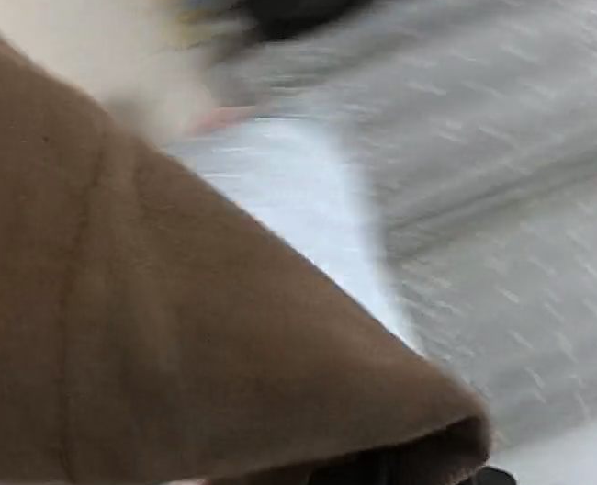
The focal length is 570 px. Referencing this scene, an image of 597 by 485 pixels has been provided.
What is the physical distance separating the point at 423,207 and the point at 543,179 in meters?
0.464

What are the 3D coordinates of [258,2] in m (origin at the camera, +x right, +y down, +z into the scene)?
(-0.149, -0.744, 1.647)

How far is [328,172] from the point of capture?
37.16 inches

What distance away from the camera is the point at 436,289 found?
7.187 feet

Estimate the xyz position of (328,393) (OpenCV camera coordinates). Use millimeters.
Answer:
(4, 24, 87)

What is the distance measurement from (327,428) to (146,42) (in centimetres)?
157.1

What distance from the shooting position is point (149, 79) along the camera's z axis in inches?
56.05

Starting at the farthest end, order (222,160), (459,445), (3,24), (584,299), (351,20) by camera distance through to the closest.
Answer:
(584,299)
(351,20)
(3,24)
(222,160)
(459,445)

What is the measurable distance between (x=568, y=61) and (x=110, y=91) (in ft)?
4.887

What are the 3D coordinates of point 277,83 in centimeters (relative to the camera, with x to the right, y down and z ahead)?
(-8.3, -54.3, 188.1)

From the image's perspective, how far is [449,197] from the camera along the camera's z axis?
2.018 m

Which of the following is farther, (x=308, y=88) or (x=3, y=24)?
(x=308, y=88)

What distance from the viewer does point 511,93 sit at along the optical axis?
5.983 feet

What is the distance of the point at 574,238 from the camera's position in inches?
79.93

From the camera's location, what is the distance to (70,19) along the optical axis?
1.128 metres

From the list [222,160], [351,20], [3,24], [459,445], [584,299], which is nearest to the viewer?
[459,445]

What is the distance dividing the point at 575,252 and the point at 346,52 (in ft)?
3.897

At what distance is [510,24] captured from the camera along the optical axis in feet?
5.637

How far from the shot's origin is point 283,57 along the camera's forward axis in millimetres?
1837

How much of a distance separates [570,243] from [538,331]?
427 mm

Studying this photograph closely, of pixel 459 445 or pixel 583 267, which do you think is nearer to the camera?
pixel 459 445

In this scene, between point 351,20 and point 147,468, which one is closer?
point 147,468

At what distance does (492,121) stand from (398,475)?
1.962 meters
